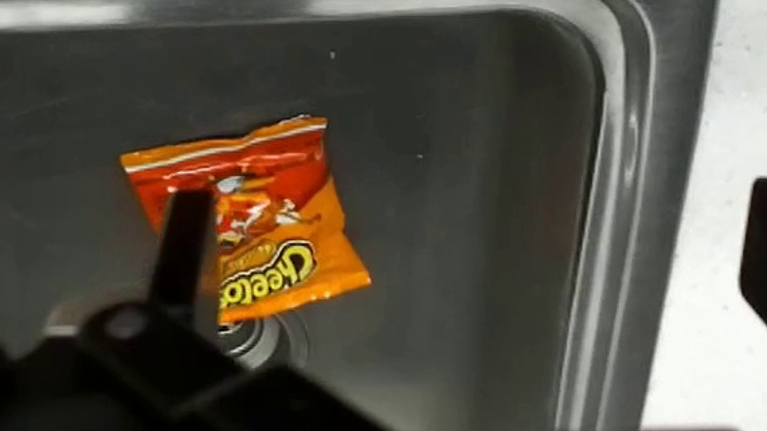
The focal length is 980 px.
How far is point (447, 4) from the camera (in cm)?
44.0
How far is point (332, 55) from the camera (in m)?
0.584
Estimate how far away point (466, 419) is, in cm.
68.4
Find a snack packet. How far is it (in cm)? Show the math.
Pixel: (290, 263)
Edges: (222, 139), (271, 313)
Apparent size = sqrt((271 - 222)**2 + (313 - 139)**2) = 181 px
Actual size ~ 11.5 cm
Depth = focal length * actual size / apparent size = 980 * 11.5 / 181 = 62.3 cm
